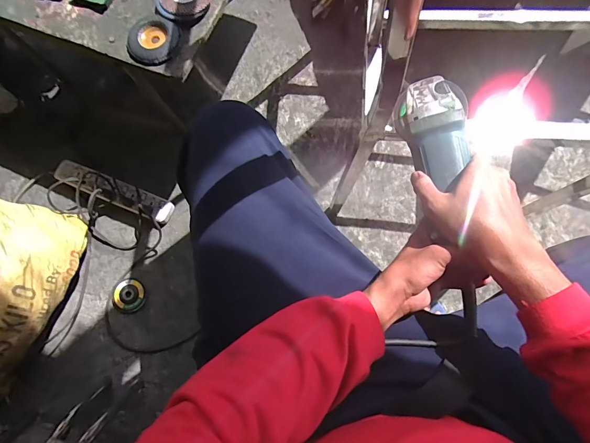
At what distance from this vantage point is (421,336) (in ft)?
1.290

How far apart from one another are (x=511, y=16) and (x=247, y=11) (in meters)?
0.834

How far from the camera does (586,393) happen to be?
10.68 inches

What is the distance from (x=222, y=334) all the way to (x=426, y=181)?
0.910ft

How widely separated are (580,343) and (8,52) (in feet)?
4.435

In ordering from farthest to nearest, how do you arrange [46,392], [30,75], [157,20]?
[30,75] > [46,392] > [157,20]

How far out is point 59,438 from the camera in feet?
2.041

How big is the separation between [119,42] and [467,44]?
0.957 m

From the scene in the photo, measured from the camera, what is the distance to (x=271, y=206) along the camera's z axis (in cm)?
38.2

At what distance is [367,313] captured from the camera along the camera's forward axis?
0.338 meters

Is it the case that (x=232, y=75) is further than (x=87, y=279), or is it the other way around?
(x=232, y=75)

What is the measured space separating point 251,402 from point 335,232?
0.206 meters

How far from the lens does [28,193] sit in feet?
3.174

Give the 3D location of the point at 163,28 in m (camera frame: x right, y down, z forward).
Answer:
(-0.234, -0.345, 0.609)

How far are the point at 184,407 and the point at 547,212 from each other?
3.453 ft

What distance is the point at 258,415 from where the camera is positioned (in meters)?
0.267

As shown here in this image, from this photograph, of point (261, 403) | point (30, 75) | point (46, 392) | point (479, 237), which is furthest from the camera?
point (30, 75)

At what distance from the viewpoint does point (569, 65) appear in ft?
3.265

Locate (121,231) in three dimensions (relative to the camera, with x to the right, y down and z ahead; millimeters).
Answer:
(-473, 26, 932)

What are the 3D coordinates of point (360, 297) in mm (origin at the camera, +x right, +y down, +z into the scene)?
(67, 78, 350)

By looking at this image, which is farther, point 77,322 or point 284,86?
point 284,86

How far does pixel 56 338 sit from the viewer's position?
86.5cm

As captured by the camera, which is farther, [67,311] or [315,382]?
[67,311]
